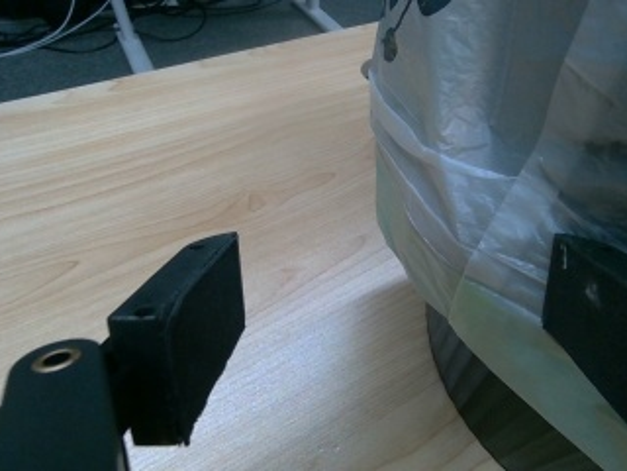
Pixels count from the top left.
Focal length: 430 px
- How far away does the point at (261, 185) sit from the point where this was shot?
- ~28.7 centimeters
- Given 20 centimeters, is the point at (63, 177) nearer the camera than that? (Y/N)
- N
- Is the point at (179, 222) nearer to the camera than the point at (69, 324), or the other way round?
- the point at (69, 324)
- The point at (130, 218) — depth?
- ~26.9 centimeters
